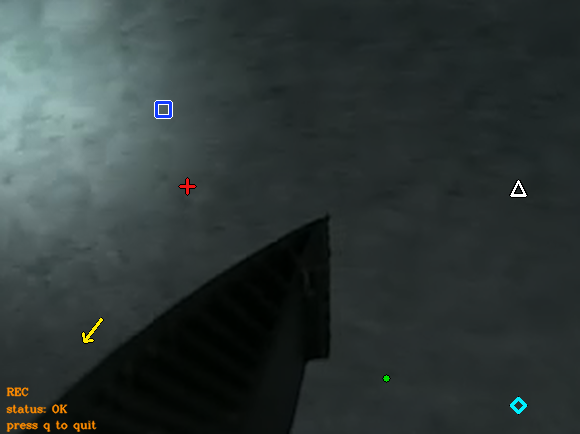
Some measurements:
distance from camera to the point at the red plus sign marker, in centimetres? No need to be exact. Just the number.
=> 20
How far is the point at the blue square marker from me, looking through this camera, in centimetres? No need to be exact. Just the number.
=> 20
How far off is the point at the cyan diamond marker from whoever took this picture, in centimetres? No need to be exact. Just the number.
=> 21
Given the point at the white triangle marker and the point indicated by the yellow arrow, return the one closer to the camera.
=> point at the white triangle marker
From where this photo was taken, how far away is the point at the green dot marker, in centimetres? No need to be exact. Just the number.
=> 21
